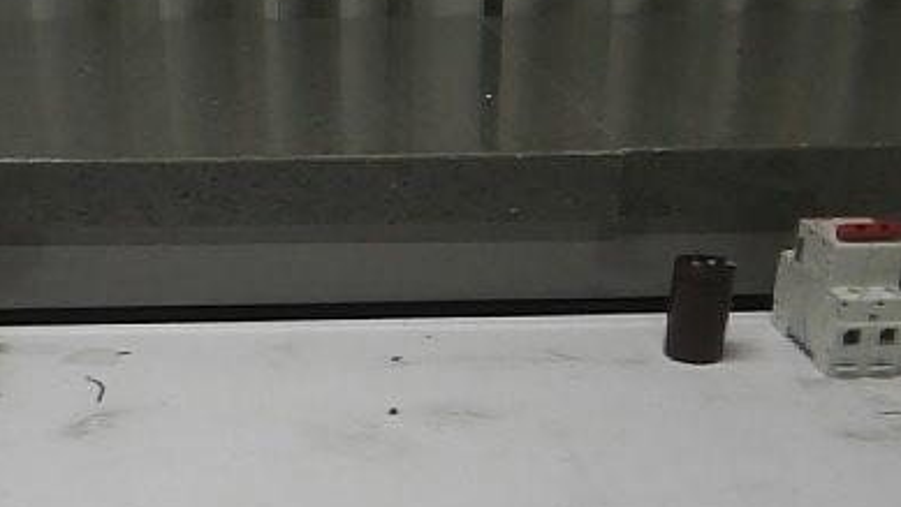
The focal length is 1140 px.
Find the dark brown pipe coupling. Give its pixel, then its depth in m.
(700, 309), 0.577 m
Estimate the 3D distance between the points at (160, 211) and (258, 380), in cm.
11.5
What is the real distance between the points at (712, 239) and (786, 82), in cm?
76.8
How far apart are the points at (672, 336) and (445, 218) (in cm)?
13.8
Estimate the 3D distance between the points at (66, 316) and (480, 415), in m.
0.260
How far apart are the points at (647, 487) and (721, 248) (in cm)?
23.5
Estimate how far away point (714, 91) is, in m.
1.262
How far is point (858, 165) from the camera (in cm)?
62.0
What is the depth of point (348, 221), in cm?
63.1
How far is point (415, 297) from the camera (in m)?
0.668
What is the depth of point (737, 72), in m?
1.246
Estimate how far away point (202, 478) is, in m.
0.494
